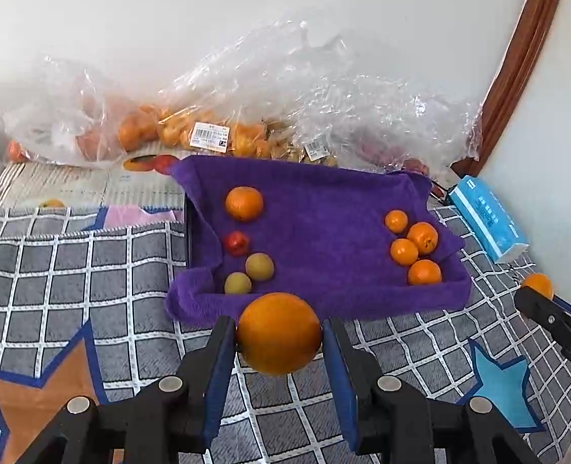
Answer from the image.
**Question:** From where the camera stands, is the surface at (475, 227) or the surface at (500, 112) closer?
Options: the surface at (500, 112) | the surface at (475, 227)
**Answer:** the surface at (475, 227)

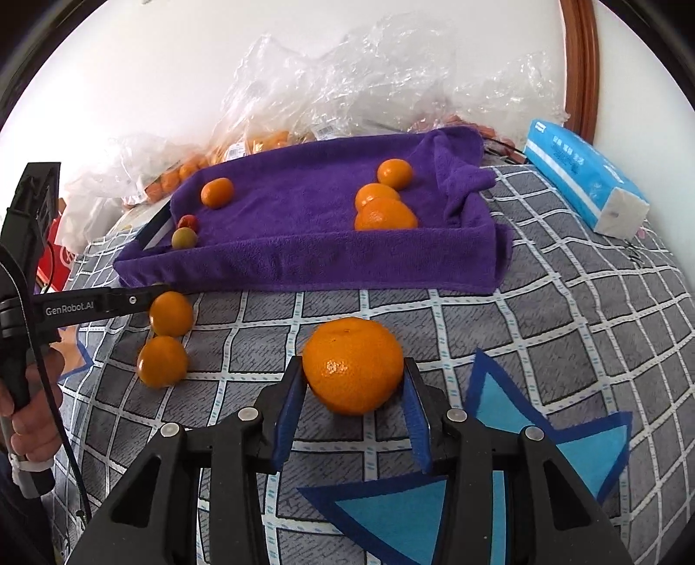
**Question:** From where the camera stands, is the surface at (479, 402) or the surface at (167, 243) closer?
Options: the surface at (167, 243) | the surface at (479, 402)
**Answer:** the surface at (479, 402)

